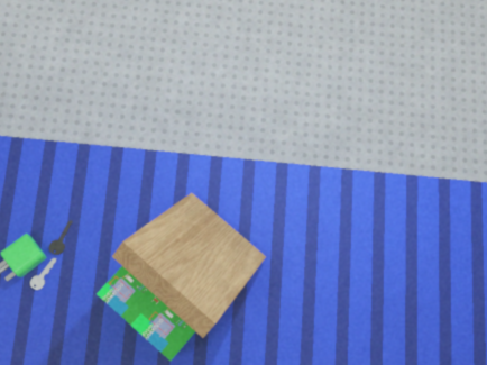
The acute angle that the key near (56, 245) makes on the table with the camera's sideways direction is 56 deg.
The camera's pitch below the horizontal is 75 deg.
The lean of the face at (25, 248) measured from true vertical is 90 deg.
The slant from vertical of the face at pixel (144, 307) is 90 deg.
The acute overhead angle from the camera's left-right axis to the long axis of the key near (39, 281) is 56 deg.
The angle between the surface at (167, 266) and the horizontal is 52 deg.
